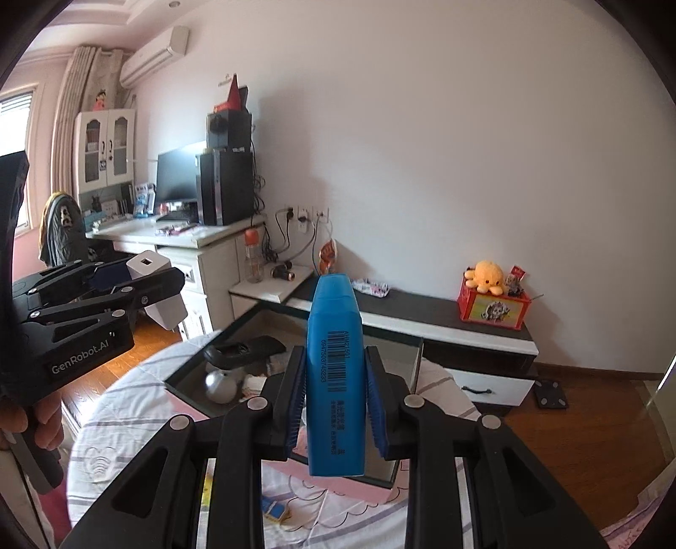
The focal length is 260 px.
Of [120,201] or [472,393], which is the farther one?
[120,201]

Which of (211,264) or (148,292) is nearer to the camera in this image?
(148,292)

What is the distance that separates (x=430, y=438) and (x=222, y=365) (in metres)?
0.27

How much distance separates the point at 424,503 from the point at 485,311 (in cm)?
119.5

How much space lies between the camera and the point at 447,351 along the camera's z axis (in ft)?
3.32

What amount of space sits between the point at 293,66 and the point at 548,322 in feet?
6.65

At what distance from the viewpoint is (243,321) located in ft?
1.32

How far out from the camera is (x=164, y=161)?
130.5cm

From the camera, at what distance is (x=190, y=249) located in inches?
39.36

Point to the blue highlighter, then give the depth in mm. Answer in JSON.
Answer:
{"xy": [336, 380], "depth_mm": 98}

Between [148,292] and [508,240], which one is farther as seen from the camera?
[508,240]

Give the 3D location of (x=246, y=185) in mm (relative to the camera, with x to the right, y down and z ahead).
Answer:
(-451, -542, 1236)

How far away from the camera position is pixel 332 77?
39.28 inches

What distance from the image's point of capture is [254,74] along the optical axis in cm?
108.0

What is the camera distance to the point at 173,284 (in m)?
0.15

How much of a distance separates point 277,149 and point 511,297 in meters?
1.38

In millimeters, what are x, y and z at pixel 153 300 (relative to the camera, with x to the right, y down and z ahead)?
(-107, 7, 129)

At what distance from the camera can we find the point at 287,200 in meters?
1.35
